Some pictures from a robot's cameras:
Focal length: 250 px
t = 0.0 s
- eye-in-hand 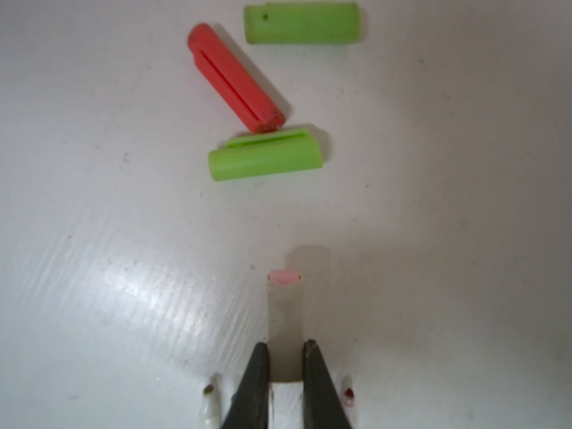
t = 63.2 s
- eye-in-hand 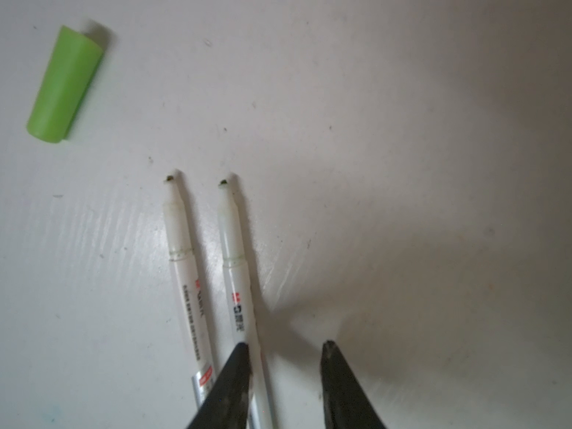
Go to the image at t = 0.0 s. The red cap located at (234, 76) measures twelve millimetres across.
